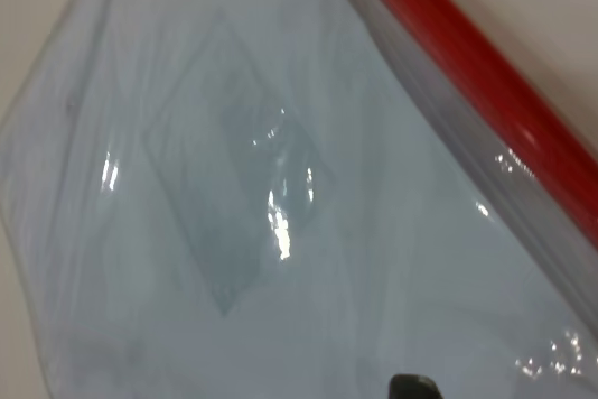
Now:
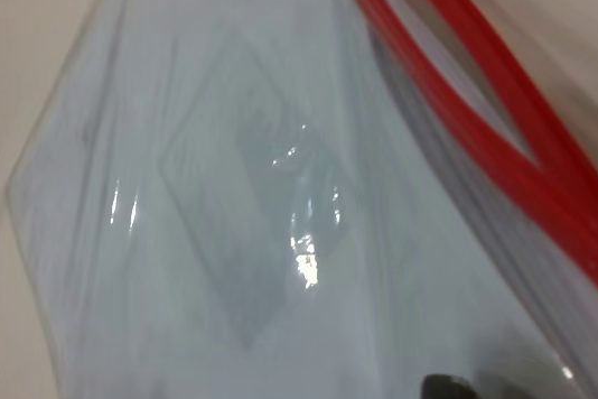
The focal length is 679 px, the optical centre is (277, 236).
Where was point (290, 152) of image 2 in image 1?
[270, 135]
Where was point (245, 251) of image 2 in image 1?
[224, 223]
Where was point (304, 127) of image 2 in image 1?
[283, 112]
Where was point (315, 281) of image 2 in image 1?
[287, 255]
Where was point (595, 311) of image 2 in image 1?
[527, 282]
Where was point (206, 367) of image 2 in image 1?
[184, 328]
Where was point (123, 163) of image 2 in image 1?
[107, 135]
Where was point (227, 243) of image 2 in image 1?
[207, 215]
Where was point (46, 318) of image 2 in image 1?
[26, 281]
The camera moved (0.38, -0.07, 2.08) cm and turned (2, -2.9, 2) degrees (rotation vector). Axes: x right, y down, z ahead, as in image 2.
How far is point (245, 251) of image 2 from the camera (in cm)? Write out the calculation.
Match in image 1: (224, 223)
Lens distortion: small
Without the rotation = (224, 223) rotated by (-2, 2.9, -2) degrees = (258, 248)
Parallax in x = 258 - 245 = 13 px
Pixels from centre = 258 - 277 = -19 px
Depth = (focal length * move right - pixels from centre * move ahead) / parallax = (679 * 0.38 - (-19) * 2.08) / 13 = (258.02 - (-39.52)) / 13 = 297.54 / 13 = 22.9 cm
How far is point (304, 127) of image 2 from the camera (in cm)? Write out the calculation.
Match in image 1: (283, 112)
Lens distortion: small
Without the rotation = (283, 112) rotated by (-2, 2.9, -2) degrees = (313, 135)
Parallax in x = 313 - 304 = 9 px, too small to triangulate
Depth: about 21.8 cm
